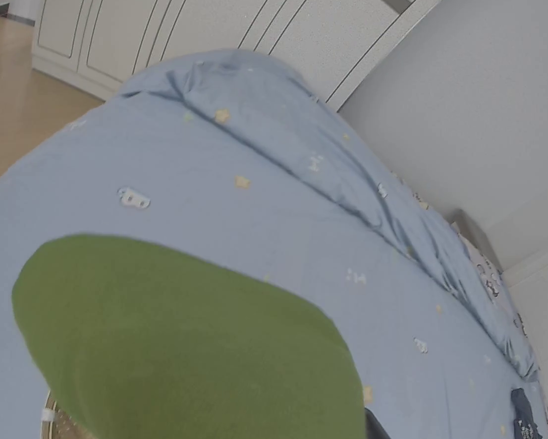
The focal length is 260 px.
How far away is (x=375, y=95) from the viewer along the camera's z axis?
137.3 centimetres

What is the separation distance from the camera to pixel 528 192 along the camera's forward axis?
1.343 metres

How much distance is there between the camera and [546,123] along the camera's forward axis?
1.051 meters

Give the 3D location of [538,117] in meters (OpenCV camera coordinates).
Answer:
(1.583, -0.761, 1.061)

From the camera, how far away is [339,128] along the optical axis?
0.798 metres

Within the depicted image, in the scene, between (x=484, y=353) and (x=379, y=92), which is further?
(x=379, y=92)

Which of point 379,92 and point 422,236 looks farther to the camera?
point 379,92

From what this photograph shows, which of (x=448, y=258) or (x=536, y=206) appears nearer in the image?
(x=448, y=258)

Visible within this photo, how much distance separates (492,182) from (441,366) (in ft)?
5.352

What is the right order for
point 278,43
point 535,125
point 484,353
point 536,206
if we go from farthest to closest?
point 536,206 > point 535,125 > point 278,43 > point 484,353

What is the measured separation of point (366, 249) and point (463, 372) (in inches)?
16.74

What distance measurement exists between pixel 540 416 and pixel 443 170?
1.561m

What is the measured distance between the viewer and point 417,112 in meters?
1.350

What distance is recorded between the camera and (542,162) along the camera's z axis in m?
1.190

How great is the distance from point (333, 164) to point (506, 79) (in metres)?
1.393

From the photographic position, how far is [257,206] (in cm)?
49.3

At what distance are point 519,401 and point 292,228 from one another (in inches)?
37.92

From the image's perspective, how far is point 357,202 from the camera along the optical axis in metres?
0.644

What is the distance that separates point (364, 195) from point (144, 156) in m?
0.506

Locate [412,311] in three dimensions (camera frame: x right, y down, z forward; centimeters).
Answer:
(32.3, 21.0, 51.7)

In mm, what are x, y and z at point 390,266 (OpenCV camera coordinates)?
(290, 112, 590)

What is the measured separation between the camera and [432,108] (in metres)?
1.304

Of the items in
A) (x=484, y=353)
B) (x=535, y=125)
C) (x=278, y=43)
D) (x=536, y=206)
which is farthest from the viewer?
(x=536, y=206)
